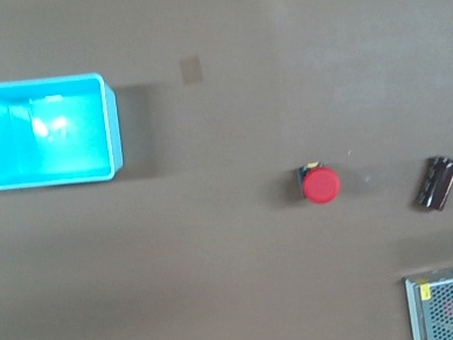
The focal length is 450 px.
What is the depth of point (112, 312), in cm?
57.6
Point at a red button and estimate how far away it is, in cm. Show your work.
Position in the image: (320, 185)
Endpoints: (302, 185), (340, 185)
Size in the image = 340 - 302 = 38 px
Actual size ≈ 3.9 cm
Distance from the camera = focal length · actual size / size in the image = 450 · 3.9 / 38 = 46.2 cm
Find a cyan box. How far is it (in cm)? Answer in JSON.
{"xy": [44, 130], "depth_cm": 54.1}
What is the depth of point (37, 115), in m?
0.538
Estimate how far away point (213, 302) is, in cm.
57.3
